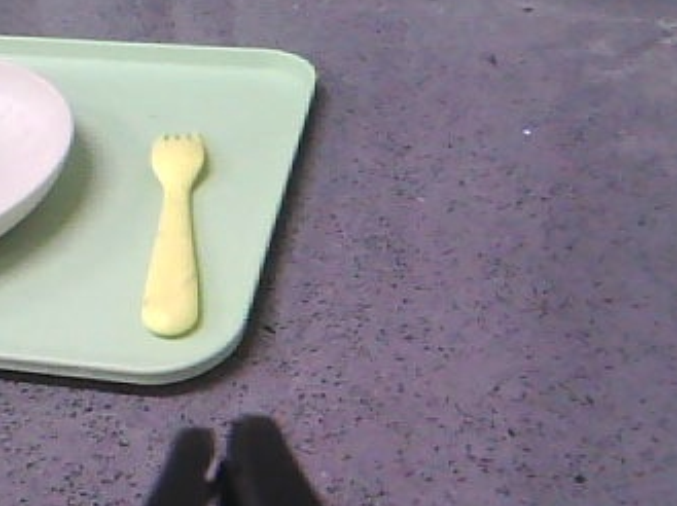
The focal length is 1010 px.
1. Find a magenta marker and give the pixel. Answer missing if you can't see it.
missing
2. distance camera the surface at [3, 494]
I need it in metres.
0.331 meters
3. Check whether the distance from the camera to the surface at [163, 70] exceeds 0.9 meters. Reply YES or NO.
NO
